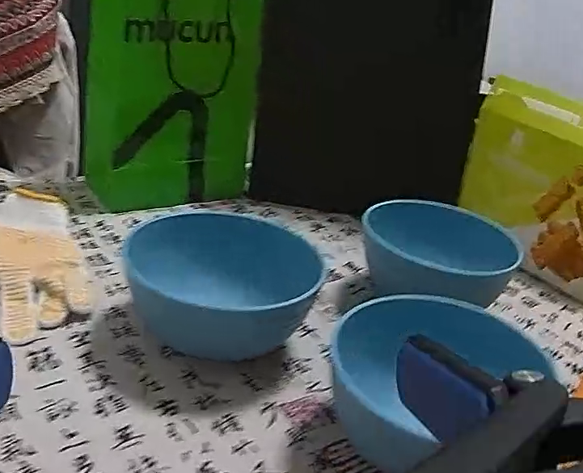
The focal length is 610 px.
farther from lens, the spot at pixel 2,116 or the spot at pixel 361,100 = the spot at pixel 2,116
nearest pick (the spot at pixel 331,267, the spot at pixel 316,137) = the spot at pixel 331,267
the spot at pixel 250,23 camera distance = 651 millimeters
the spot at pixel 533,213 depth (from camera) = 649 millimeters
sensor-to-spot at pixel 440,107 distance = 684 millimeters
